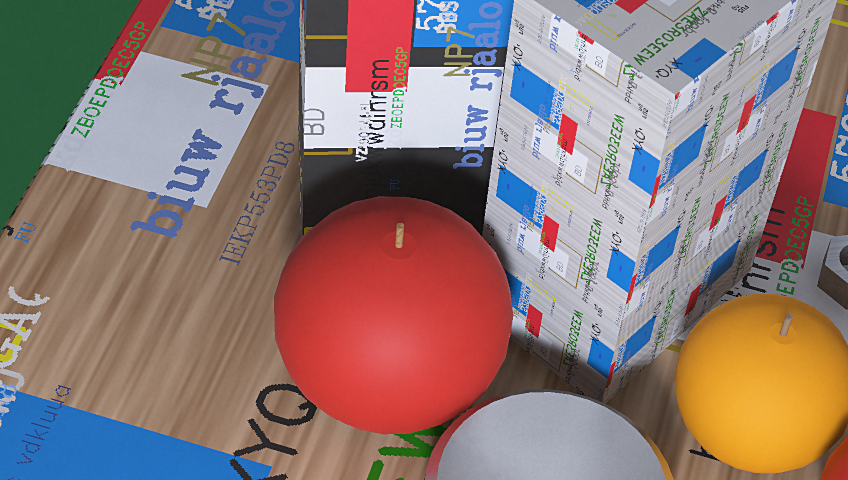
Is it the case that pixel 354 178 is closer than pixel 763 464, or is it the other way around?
pixel 763 464

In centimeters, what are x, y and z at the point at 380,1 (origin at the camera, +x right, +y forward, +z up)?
(-1.4, 61.0, 7.9)

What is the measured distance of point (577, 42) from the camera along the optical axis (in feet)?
1.852

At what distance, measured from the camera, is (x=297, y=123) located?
755 mm

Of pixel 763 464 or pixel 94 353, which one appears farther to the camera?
pixel 94 353

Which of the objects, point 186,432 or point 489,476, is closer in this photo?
point 489,476

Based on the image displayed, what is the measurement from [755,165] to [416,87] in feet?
0.400

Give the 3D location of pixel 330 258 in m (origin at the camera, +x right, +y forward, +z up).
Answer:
(-0.031, 0.618, -0.006)

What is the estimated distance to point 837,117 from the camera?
776 mm

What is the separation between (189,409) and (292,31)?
0.198 m

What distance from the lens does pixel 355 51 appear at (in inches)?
24.67

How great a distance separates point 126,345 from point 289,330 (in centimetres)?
8.5

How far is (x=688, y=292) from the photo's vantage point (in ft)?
2.206

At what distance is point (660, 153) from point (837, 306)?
0.581 ft

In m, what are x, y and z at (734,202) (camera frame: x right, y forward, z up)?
(0.110, 0.651, 0.013)

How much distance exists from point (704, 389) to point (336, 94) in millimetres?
163

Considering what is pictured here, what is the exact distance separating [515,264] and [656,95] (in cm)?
12.5

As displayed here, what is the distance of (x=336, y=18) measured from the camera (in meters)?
0.614

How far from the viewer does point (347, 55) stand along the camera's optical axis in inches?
24.72

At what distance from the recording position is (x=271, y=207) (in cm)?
72.5

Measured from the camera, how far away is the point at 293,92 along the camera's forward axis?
2.512 ft
